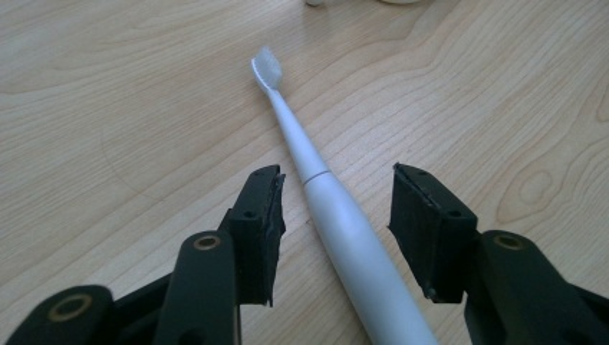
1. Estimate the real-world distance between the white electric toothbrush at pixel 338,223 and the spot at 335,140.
5.5 cm
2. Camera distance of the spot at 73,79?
18.4 cm
